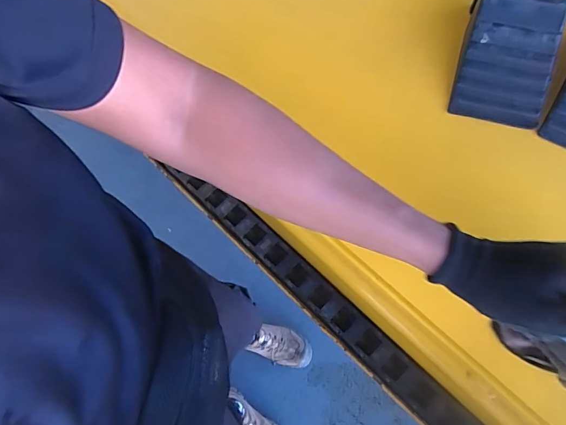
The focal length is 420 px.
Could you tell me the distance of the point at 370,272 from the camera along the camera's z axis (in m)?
0.433

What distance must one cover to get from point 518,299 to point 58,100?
0.335m

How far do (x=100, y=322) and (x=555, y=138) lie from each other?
1.587 ft

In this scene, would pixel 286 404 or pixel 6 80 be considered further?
pixel 286 404

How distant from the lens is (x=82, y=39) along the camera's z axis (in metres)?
0.259

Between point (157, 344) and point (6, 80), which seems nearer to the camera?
point (6, 80)

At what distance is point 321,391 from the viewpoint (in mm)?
1303

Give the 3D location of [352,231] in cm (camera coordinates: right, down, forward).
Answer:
(5.8, 1.6, 34.4)

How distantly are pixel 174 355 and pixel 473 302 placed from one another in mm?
298

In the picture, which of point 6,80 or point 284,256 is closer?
point 6,80

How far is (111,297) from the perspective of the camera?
38.1cm

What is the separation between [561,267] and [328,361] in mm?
1121

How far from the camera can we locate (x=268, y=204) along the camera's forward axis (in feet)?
1.162

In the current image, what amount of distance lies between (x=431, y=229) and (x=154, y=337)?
29.5cm

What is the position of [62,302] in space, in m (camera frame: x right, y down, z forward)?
(-0.155, 0.064, 0.312)

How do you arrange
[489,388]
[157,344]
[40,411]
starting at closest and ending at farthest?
[40,411], [489,388], [157,344]

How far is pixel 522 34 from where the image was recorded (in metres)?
0.447

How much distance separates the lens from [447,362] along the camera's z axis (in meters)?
0.419

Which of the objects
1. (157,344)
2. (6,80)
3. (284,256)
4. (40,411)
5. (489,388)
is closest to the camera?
(6,80)

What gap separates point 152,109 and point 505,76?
379 mm

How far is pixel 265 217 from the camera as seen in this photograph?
0.600m

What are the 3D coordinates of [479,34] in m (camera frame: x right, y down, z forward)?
(0.219, -0.198, 0.457)

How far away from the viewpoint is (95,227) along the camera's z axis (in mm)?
378
